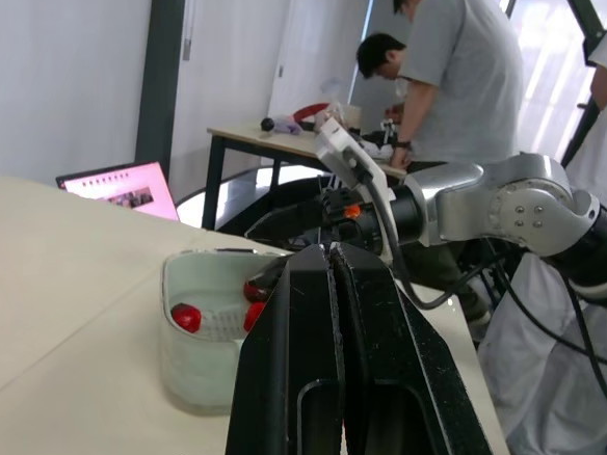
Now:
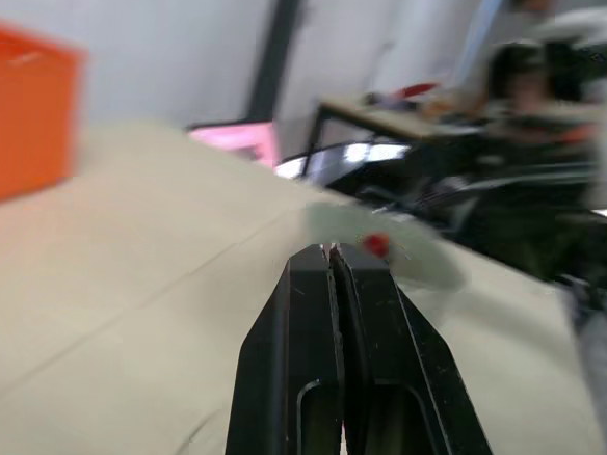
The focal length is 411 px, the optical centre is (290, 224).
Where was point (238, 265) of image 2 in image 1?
[97, 349]
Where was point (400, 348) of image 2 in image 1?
on the gripper
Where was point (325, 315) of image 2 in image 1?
on the gripper
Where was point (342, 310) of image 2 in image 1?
on the gripper
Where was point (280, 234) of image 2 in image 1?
[155, 296]
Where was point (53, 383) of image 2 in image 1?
out of view
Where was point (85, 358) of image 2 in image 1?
out of view
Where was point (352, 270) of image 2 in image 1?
on the gripper
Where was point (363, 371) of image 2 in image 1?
on the gripper
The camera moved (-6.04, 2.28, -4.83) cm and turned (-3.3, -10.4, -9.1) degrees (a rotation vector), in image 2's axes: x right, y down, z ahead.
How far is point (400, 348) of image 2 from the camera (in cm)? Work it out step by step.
In image 1: it moves with the camera, so can't triangulate
Depth by eye ≈ 6.1 cm
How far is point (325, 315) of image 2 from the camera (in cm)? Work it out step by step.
In image 1: it moves with the camera, so can't triangulate
Depth by eye ≈ 6.6 cm
